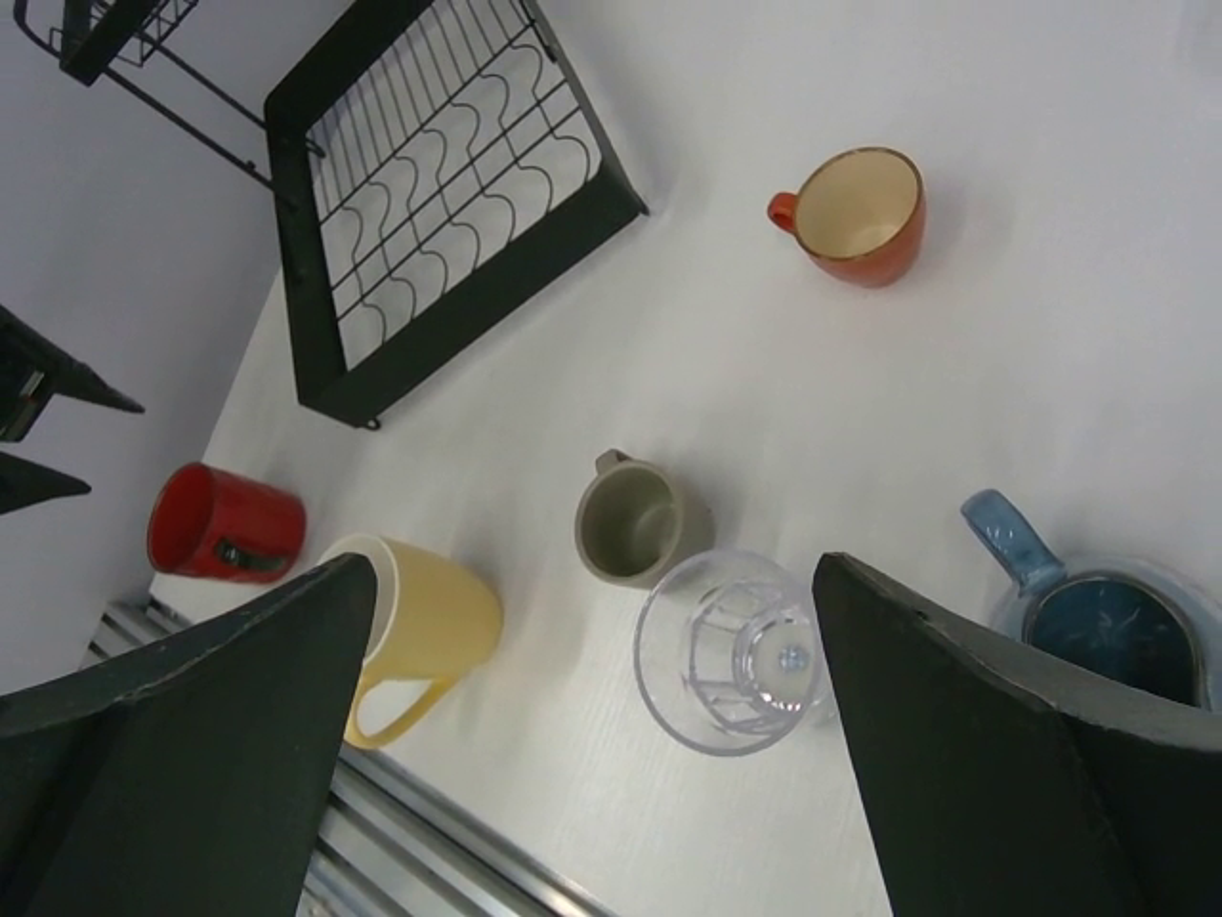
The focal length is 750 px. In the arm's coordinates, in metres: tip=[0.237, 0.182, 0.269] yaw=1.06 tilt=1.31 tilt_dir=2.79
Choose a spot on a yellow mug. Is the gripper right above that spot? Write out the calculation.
Yellow mug: pixel (434, 629)
Where the gripper would land: (885, 686)
Error right in the image ~ -0.230 m
Error up in the image ~ 0.038 m
Image right, in the arm's axes = (cos(yaw), sin(yaw)) = (cos(1.06), sin(1.06)) = (0.489, 0.872)
Image up, in the arm's axes = (-sin(yaw), cos(yaw)) = (-0.872, 0.489)
Move = error right * image right + error up * image up = -0.230 * (0.489, 0.872) + 0.038 * (-0.872, 0.489) = (-0.146, -0.182) m
New position = tip + move = (0.237, 0.182) + (-0.146, -0.182) = (0.091, 0.000) m
Length of the move = sqrt((-0.146)**2 + (-0.182)**2) = 0.233 m
Lined up (within 0.02 m)? 0.233 >= 0.02, so no
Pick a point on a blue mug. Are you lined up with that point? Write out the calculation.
Blue mug: pixel (1121, 619)
Where the gripper would land: (885, 686)
Error right in the image ~ 0.096 m
Error up in the image ~ 0.009 m
Image right, in the arm's axes = (cos(yaw), sin(yaw)) = (cos(1.06), sin(1.06)) = (0.489, 0.872)
Image up, in the arm's axes = (-sin(yaw), cos(yaw)) = (-0.872, 0.489)
Move = error right * image right + error up * image up = 0.096 * (0.489, 0.872) + 0.009 * (-0.872, 0.489) = (0.039, 0.088) m
New position = tip + move = (0.237, 0.182) + (0.039, 0.088) = (0.276, 0.270) m
Length of the move = sqrt(0.039**2 + 0.088**2) = 0.096 m
Lined up (within 0.02 m)? 0.096 >= 0.02, so no
